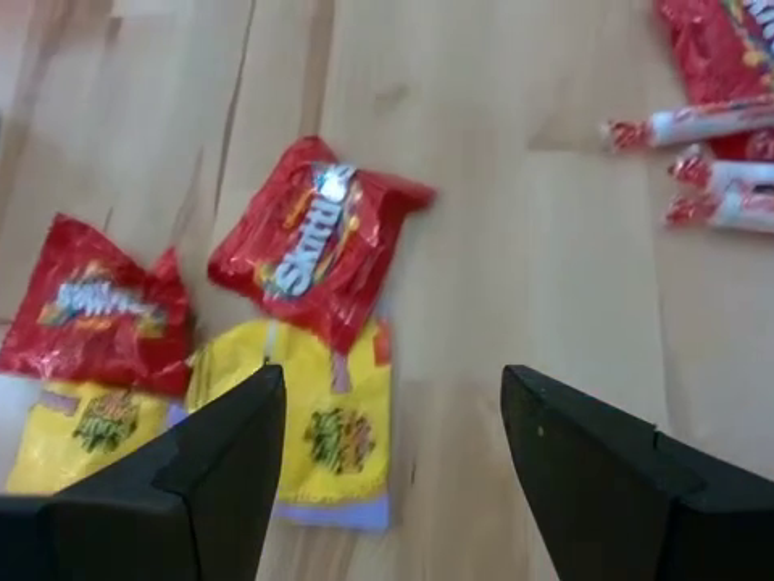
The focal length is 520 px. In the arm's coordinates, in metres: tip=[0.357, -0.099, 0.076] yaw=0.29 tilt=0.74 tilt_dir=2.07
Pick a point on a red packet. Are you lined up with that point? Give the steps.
Red packet: at (313, 242)
Where the gripper would land if lowered straight down: (422, 431)
Gap right in the image ≈ -0.038 m
Gap up in the image ≈ 0.072 m
Image right, in the arm's axes = (cos(yaw), sin(yaw)) = (cos(0.29), sin(0.29)) = (0.958, 0.286)
Image up, in the arm's axes = (-sin(yaw), cos(yaw)) = (-0.286, 0.958)
Move = gap right · image right + gap up · image up = -0.038 · (0.958, 0.286) + 0.072 · (-0.286, 0.958) = (-0.057, 0.058) m
Target = tip + move = (0.357, -0.099) + (-0.057, 0.058) = (0.300, -0.041) m
Length of the move = √((-0.057)² + 0.058²) = 0.081 m
Lined up (within 0.02 m)? 0.081 ≥ 0.02, so no
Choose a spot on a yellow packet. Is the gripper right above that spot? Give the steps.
Yellow packet: at (329, 436)
Where the gripper would land if lowered straight down: (422, 431)
Gap right in the image ≈ -0.032 m
Gap up in the image ≈ -0.002 m
Image right, in the arm's axes = (cos(yaw), sin(yaw)) = (cos(0.29), sin(0.29)) = (0.958, 0.286)
Image up, in the arm's axes = (-sin(yaw), cos(yaw)) = (-0.286, 0.958)
Move = gap right · image right + gap up · image up = -0.032 · (0.958, 0.286) + (-0.002) · (-0.286, 0.958) = (-0.030, -0.011) m
Target = tip + move = (0.357, -0.099) + (-0.030, -0.011) = (0.327, -0.110) m
Length of the move = √((-0.030)² + (-0.011)²) = 0.032 m
Lined up (within 0.02 m)? 0.032 ≥ 0.02, so no
